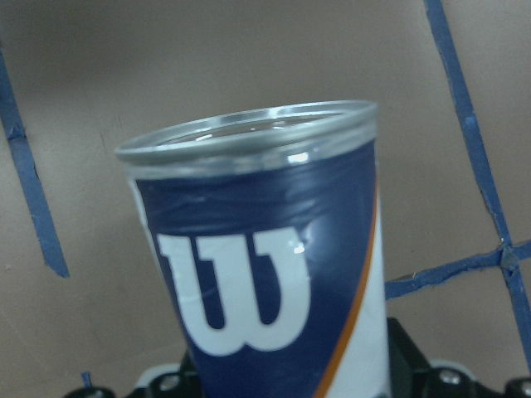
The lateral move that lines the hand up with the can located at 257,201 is 14 mm to the left.
